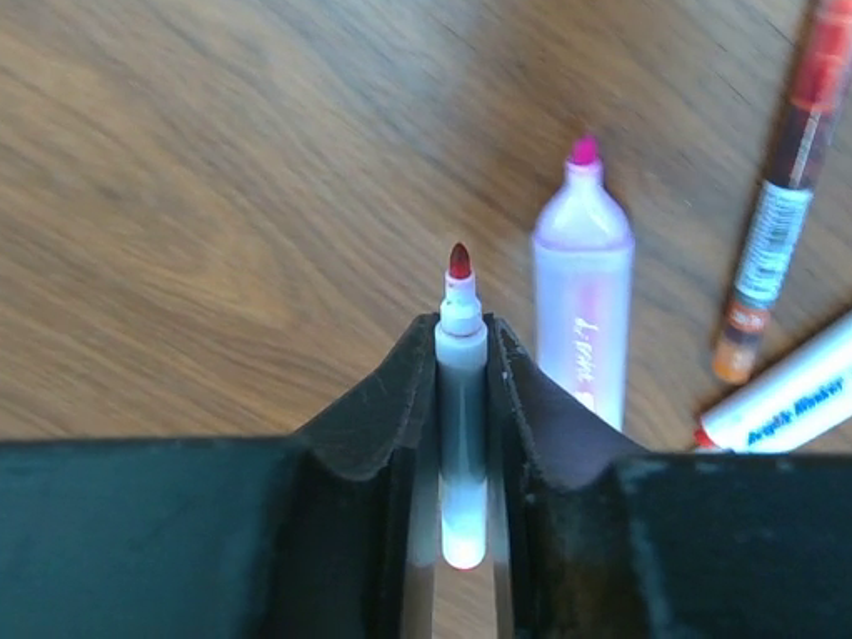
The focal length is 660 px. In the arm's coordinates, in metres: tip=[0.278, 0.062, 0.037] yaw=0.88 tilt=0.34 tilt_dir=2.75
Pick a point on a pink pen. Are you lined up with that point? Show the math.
Pink pen: at (582, 289)
Going straight down, the gripper lands at: (462, 327)
Error right in the image ≈ 0.027 m
Error up in the image ≈ 0.002 m
Image right, in the arm's axes = (cos(yaw), sin(yaw)) = (cos(0.88), sin(0.88)) = (0.637, 0.771)
Image up, in the arm's axes = (-sin(yaw), cos(yaw)) = (-0.771, 0.637)
Move = error right × image right + error up × image up = 0.027 × (0.637, 0.771) + 0.002 × (-0.771, 0.637) = (0.016, 0.022) m
Target = tip + move = (0.278, 0.062) + (0.016, 0.022) = (0.294, 0.084) m
Length of the move = √(0.016² + 0.022²) = 0.027 m
Lined up (within 0.02 m)? 0.027 ≥ 0.02, so no
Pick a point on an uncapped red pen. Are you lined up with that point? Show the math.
Uncapped red pen: at (459, 291)
Going straight down, the gripper lands at: (462, 327)
Error right in the image ≈ 0.003 m
Error up in the image ≈ 0.027 m
Image right, in the arm's axes = (cos(yaw), sin(yaw)) = (cos(0.88), sin(0.88)) = (0.637, 0.771)
Image up, in the arm's axes = (-sin(yaw), cos(yaw)) = (-0.771, 0.637)
Move = error right × image right + error up × image up = 0.003 × (0.637, 0.771) + 0.027 × (-0.771, 0.637) = (-0.019, 0.020) m
Target = tip + move = (0.278, 0.062) + (-0.019, 0.020) = (0.259, 0.082) m
Length of the move = √((-0.019)² + 0.020²) = 0.028 m
Lined up (within 0.02 m)? 0.028 ≥ 0.02, so no
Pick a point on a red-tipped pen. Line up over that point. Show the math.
Red-tipped pen: at (459, 341)
Going straight down, the gripper lands at: (462, 327)
Error right in the image ≈ 0.003 m
Error up in the image ≈ 0.019 m (as if seen from straight overhead; perspective puts the point's pixel below the landing spot)
Image right, in the arm's axes = (cos(yaw), sin(yaw)) = (cos(0.88), sin(0.88)) = (0.637, 0.771)
Image up, in the arm's axes = (-sin(yaw), cos(yaw)) = (-0.771, 0.637)
Move = error right × image right + error up × image up = 0.003 × (0.637, 0.771) + 0.019 × (-0.771, 0.637) = (-0.013, 0.014) m
Target = tip + move = (0.278, 0.062) + (-0.013, 0.014) = (0.265, 0.076) m
Length of the move = √((-0.013)² + 0.014²) = 0.019 m
Lined up before moving (within 0.02 m)? 0.019 < 0.02, so yes
